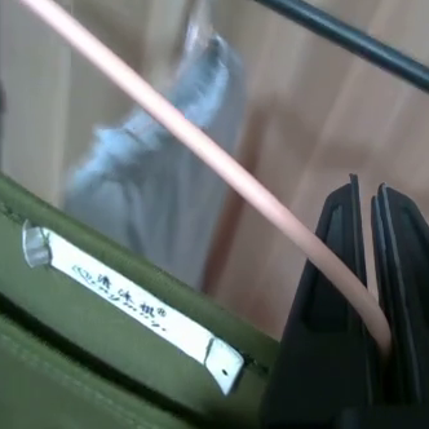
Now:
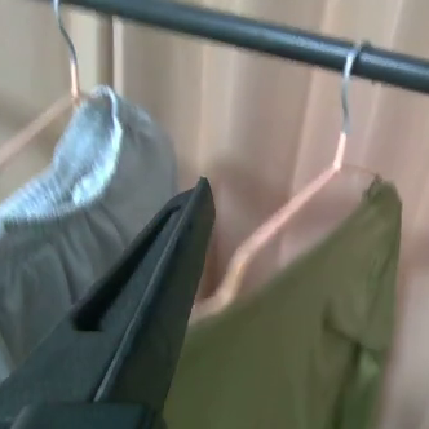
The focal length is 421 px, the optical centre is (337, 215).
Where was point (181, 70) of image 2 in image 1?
[255, 16]
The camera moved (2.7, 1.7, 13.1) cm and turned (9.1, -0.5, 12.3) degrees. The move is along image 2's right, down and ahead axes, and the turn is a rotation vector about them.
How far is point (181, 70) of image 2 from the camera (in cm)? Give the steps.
Match in image 1: (255, 16)
Lens distortion: small
Corrected for the turn = (255, 16) rotated by (-9.1, 0.5, -12.3) degrees = (232, 112)
Shift in x = 232 - 181 = 51 px
Pixels from centre = 232 - 337 = -105 px
Depth = (focal length * move right - pixels from centre * move ahead) / shift = (421 * 2.7 - (-105) * 13.1) / 51 = (1136.7 - (-1375.5)) / 51 = 2512.2 / 51 = 49.3 cm
